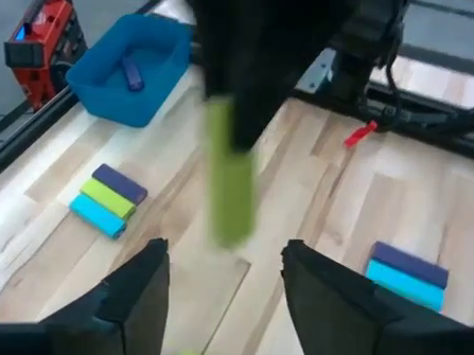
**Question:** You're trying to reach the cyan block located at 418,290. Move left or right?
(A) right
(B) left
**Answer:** A

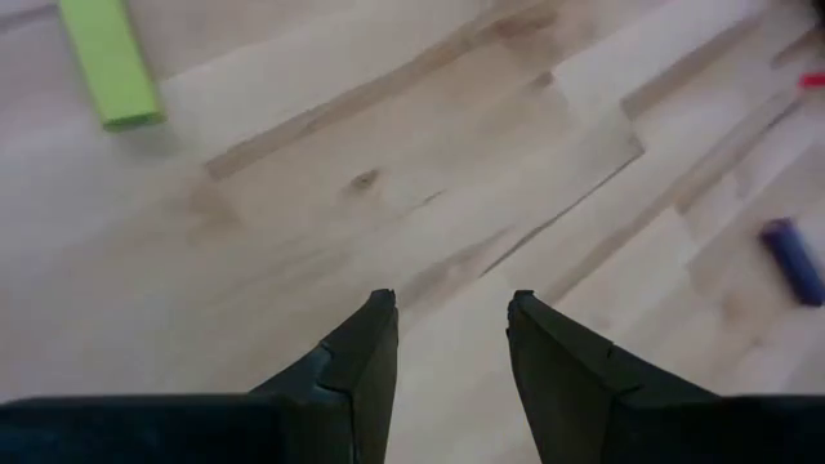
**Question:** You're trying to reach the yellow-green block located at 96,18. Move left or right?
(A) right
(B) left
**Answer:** B

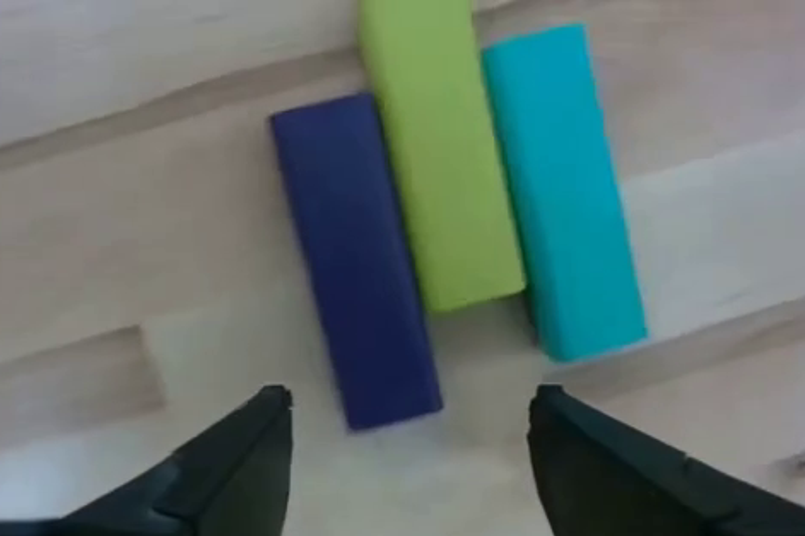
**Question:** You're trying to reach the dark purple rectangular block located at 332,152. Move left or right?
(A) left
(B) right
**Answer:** A

